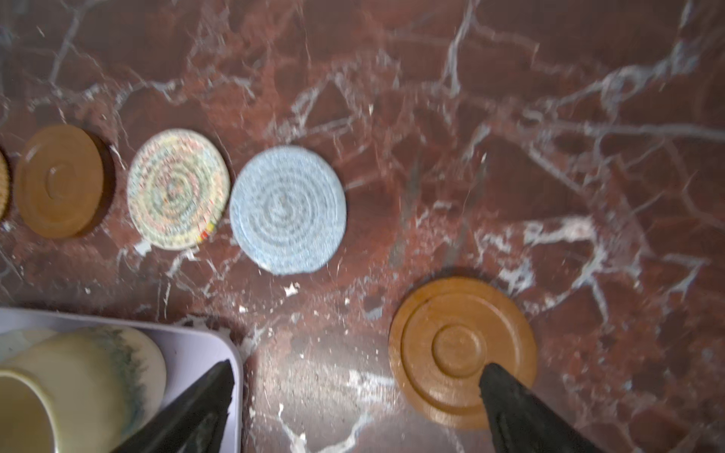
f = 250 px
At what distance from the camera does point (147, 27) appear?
0.259 meters
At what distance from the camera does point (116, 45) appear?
0.264 meters
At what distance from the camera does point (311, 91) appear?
0.232 meters
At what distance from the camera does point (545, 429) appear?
0.064 meters
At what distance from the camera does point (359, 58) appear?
0.227 meters
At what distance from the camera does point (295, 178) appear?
0.225 meters
